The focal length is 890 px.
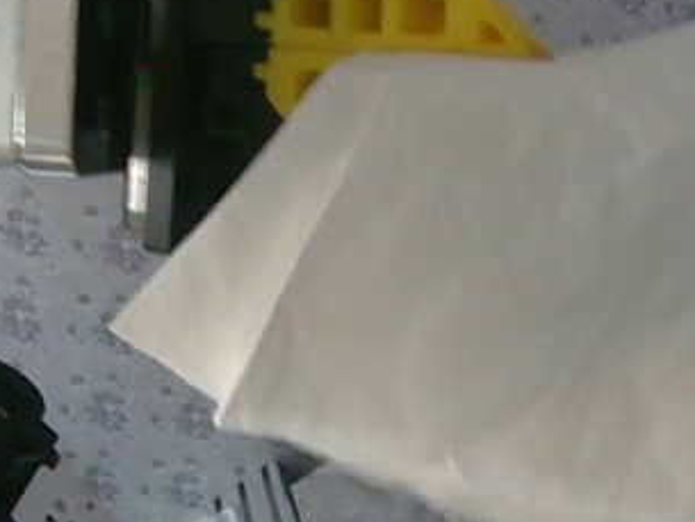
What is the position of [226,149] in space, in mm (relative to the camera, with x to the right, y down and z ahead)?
(-29, -27, 210)

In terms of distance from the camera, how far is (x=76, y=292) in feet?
2.647

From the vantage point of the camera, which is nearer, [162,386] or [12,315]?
[12,315]

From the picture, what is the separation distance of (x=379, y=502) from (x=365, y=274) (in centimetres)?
70.7

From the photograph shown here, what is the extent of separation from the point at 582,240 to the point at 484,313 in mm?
22

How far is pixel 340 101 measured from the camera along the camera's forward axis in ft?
0.549

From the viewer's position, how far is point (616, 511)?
16.1cm

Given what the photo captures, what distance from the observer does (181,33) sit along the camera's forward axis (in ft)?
0.666

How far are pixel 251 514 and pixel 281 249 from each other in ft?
2.608

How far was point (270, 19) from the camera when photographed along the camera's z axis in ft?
0.649

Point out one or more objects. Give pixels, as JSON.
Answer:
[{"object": "napkin", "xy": [650, 290]}]

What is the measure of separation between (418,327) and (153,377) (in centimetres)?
74.3

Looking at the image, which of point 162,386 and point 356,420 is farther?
point 162,386

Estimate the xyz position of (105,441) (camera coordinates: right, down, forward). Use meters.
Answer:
(-0.238, 0.176, 0.885)

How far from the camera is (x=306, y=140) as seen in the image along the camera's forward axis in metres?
0.165

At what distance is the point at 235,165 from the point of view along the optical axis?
0.695ft

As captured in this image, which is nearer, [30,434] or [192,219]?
[192,219]

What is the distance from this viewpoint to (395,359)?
158 millimetres
